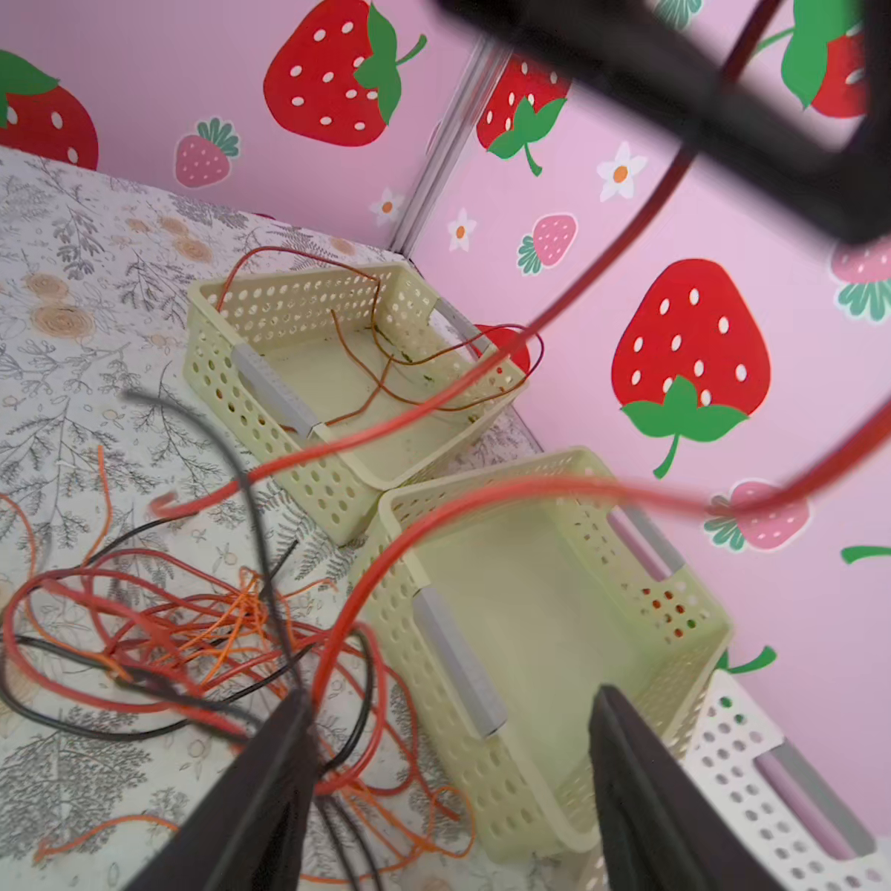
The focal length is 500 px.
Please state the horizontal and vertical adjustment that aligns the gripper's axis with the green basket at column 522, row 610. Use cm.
6.5 right, 24.0 down
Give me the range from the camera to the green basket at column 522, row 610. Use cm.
43.8
